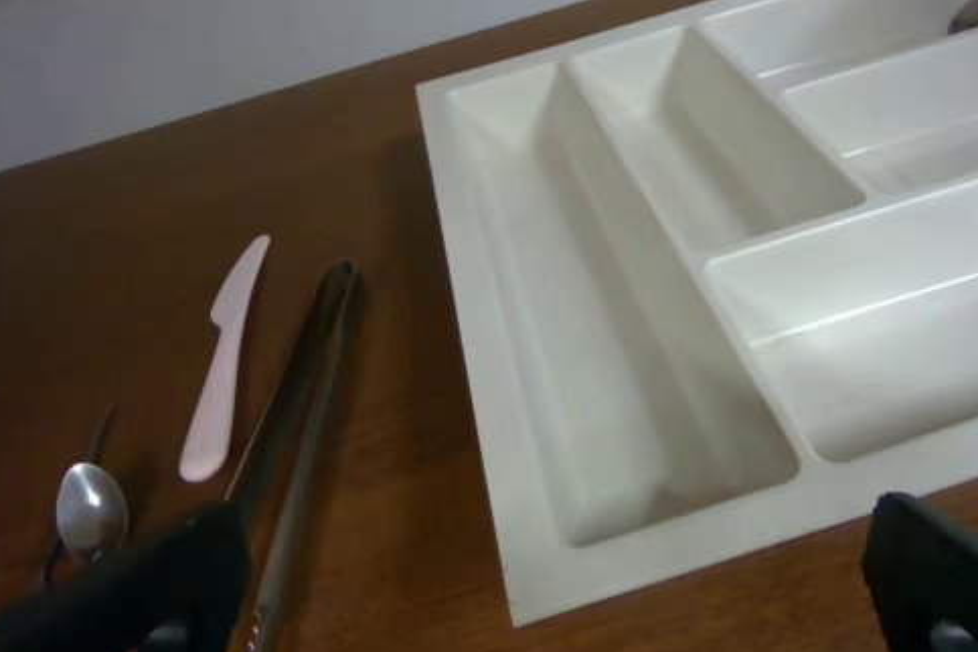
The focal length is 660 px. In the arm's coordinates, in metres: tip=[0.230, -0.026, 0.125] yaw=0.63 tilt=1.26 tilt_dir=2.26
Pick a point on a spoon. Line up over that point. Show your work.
Spoon: pixel (88, 501)
Spot straight below the gripper: below the image
Gap right in the image ≈ -0.212 m
Gap up in the image ≈ 0.085 m
Image right, in the arm's axes = (cos(yaw), sin(yaw)) = (cos(0.63), sin(0.63)) = (0.808, 0.589)
Image up, in the arm's axes = (-sin(yaw), cos(yaw)) = (-0.589, 0.808)
Move = gap right × image right + gap up × image up = -0.212 × (0.808, 0.589) + 0.085 × (-0.589, 0.808) = (-0.221, -0.056) m
New position = tip + move = (0.230, -0.026) + (-0.221, -0.056) = (0.009, -0.082) m
Distance to move = √((-0.221)² + (-0.056)²) = 0.228 m
Lined up before the move (within 0.02 m)? 0.228 ≥ 0.02, so no
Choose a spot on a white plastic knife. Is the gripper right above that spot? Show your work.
White plastic knife: pixel (205, 448)
Spot straight below the gripper: below the image
Gap right in the image ≈ -0.185 m
Gap up in the image ≈ 0.118 m
Image right, in the arm's axes = (cos(yaw), sin(yaw)) = (cos(0.63), sin(0.63)) = (0.808, 0.589)
Image up, in the arm's axes = (-sin(yaw), cos(yaw)) = (-0.589, 0.808)
Move = gap right × image right + gap up × image up = -0.185 × (0.808, 0.589) + 0.118 × (-0.589, 0.808) = (-0.219, -0.014) m
New position = tip + move = (0.230, -0.026) + (-0.219, -0.014) = (0.011, -0.040) m
Distance to move = √((-0.219)² + (-0.014)²) = 0.219 m
Lined up (within 0.02 m)? 0.219 ≥ 0.02, so no
